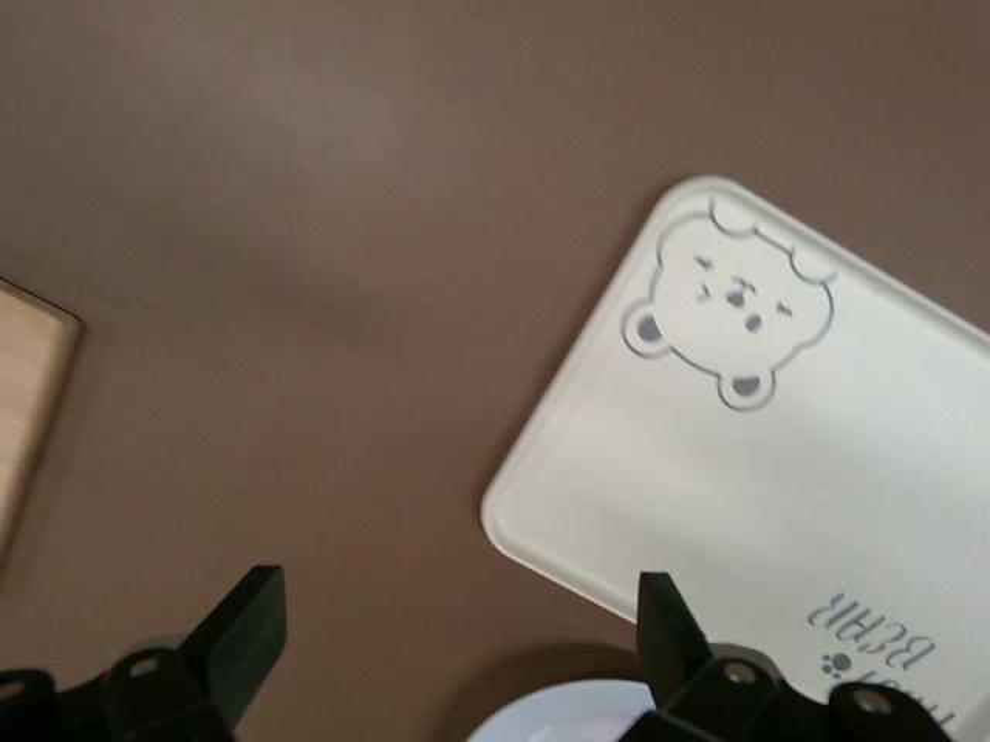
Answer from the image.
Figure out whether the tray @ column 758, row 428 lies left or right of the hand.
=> From what I can see, right.
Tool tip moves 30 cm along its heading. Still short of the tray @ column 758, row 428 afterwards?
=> no
